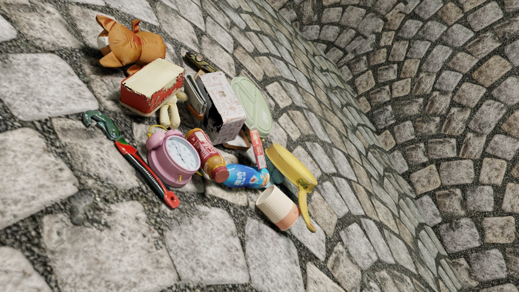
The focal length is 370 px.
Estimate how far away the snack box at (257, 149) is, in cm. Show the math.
Endpoints: (253, 129), (263, 168)
True size ≈ 11.8 cm
Apparent size = √((263 − 253)² + (168 − 129)²) = 40 px
Distance = focal length × true size ÷ apparent size = 370 × 11.8 ÷ 40 = 109.2 cm
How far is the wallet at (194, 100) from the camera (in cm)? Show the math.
Endpoints: (186, 74), (198, 126)
True size ≈ 14.7 cm
Apparent size = √((198 − 186)² + (126 − 74)²) = 53 px
Distance = focal length × true size ÷ apparent size = 370 × 14.7 ÷ 53 = 102.6 cm
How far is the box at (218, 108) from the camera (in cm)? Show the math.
Endpoints: (213, 72), (226, 143)
True size ≈ 21.7 cm
Apparent size = √((226 − 213)² + (143 − 72)²) = 72 px
Distance = focal length × true size ÷ apparent size = 370 × 21.7 ÷ 72 = 111.5 cm
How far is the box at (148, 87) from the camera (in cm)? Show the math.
Endpoints: (126, 107), (175, 64)
True size ≈ 16.0 cm
Apparent size = √((175 − 126)² + (107 − 64)²) = 65 px
Distance = focal length × true size ÷ apparent size = 370 × 16.0 ÷ 65 = 91.1 cm
